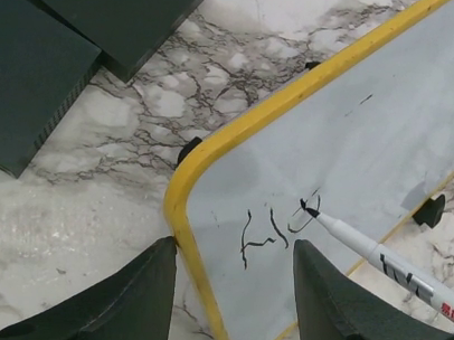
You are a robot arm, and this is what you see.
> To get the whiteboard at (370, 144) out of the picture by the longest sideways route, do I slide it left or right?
Left
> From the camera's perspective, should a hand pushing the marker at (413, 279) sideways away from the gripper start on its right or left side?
Left
